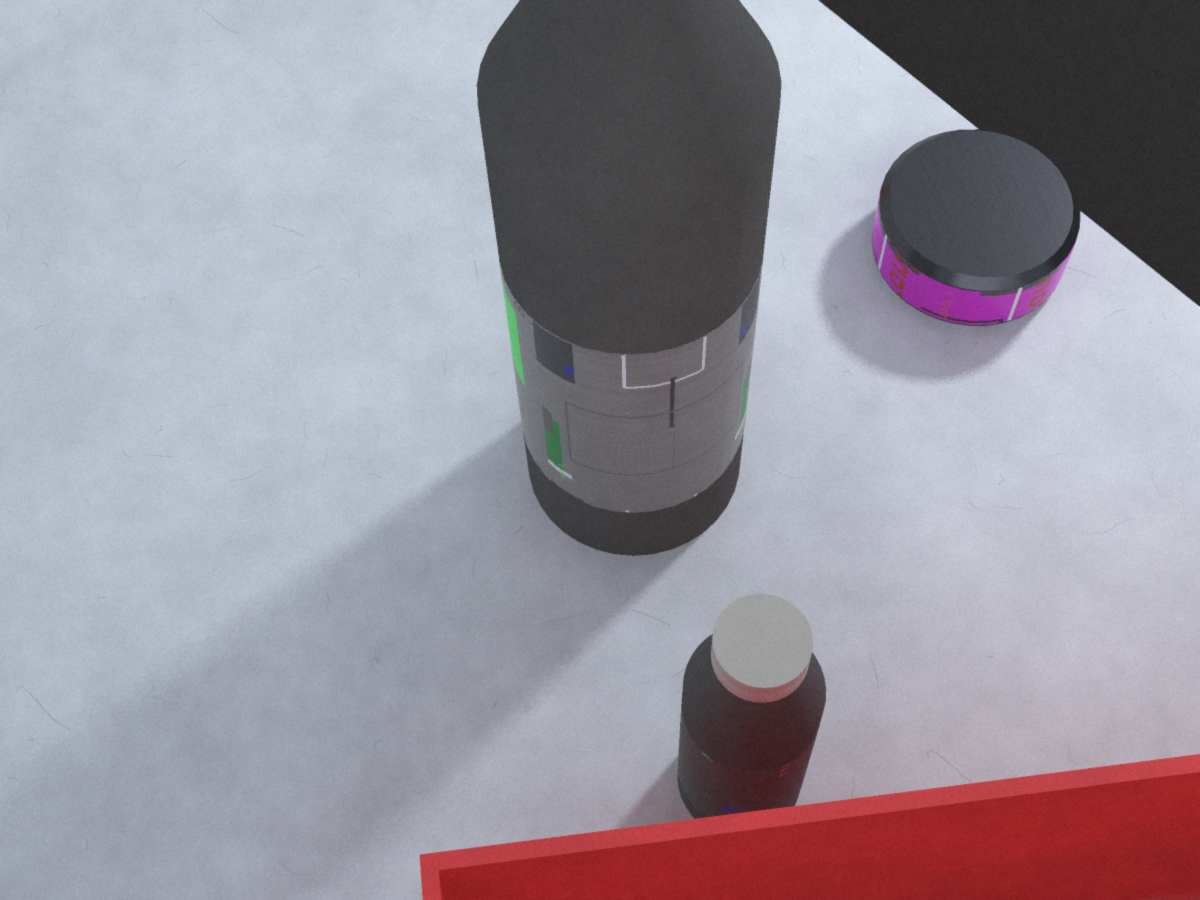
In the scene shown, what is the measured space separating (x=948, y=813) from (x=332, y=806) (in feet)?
0.852

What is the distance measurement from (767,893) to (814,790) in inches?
4.39

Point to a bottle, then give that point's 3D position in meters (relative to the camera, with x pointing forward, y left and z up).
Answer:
(749, 710), at (0.495, -0.046, -0.080)

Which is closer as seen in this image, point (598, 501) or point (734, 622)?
point (734, 622)

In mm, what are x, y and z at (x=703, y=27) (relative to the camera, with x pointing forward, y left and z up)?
(427, -27, 112)

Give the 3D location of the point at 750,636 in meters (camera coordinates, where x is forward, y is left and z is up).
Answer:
(0.484, -0.045, -0.056)

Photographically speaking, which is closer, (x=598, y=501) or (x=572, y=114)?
(x=572, y=114)

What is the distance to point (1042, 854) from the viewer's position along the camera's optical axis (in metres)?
0.496

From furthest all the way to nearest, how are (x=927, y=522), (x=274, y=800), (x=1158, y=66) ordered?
1. (x=1158, y=66)
2. (x=927, y=522)
3. (x=274, y=800)

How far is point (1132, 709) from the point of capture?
2.021 ft

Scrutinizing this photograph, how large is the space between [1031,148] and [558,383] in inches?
10.79

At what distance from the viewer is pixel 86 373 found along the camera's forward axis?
27.49 inches

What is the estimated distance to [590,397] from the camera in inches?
21.40

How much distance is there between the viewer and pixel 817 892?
1.654 ft

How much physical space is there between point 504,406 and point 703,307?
0.199 m

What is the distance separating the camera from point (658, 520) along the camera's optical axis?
62.5cm

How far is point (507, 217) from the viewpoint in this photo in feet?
1.588

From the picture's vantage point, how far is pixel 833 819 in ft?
1.405
